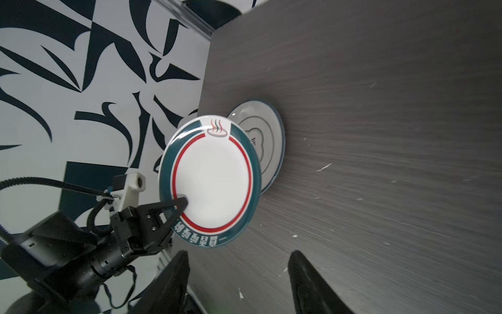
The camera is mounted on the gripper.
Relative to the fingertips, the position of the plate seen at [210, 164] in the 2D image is higher.
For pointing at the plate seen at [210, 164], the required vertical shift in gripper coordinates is down.
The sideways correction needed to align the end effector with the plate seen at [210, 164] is 5 cm to the left.
